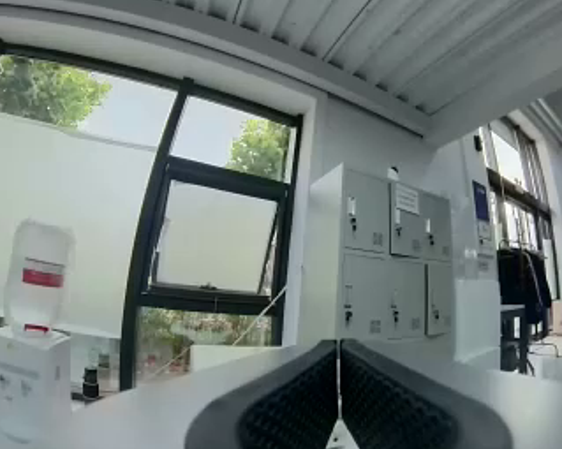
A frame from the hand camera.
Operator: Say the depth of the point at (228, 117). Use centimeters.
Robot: It's 205.7 centimeters away.
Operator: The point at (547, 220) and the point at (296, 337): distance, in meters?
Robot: Best guess: 6.021 meters.
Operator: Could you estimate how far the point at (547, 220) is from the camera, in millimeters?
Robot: 3923 millimeters.
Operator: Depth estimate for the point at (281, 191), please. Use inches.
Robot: 78.3 inches.
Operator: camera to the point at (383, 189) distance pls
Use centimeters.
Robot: It's about 139.3 centimeters away.
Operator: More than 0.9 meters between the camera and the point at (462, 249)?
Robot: Yes.
